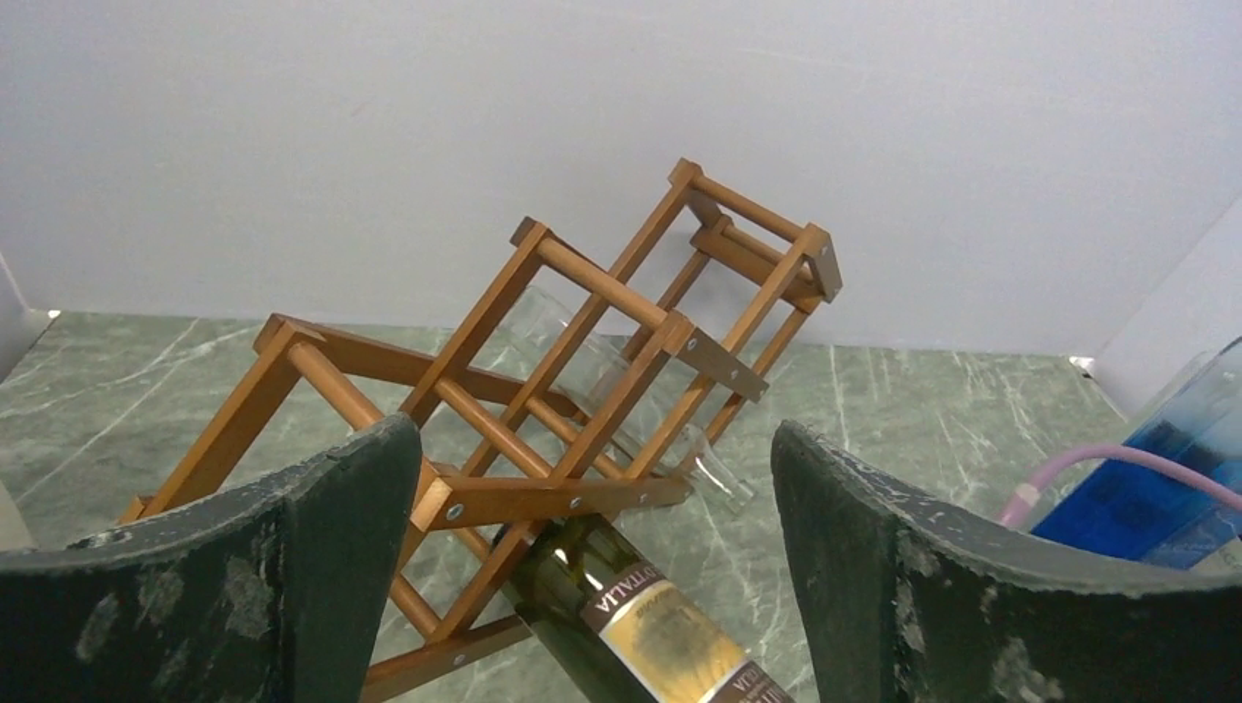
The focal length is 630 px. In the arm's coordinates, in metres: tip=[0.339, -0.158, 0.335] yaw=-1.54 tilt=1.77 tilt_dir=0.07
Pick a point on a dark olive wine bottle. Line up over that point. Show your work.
Dark olive wine bottle: pixel (636, 643)
Going straight down, the gripper lands: below the image
Offset right in the image ≈ 0.048 m
Offset up in the image ≈ 0.044 m
Image right, in the arm's axes = (cos(yaw), sin(yaw)) = (cos(-1.54), sin(-1.54)) = (0.031, -1.000)
Image up, in the arm's axes = (-sin(yaw), cos(yaw)) = (1.000, 0.031)
Move = offset right × image right + offset up × image up = 0.048 × (0.031, -1.000) + 0.044 × (1.000, 0.031) = (0.045, -0.047) m
Goal = tip + move = (0.339, -0.158) + (0.045, -0.047) = (0.384, -0.205) m
Length of the move = √(0.045² + (-0.047)²) = 0.065 m
Already lined up (within 0.02 m)? 0.065 ≥ 0.02, so no
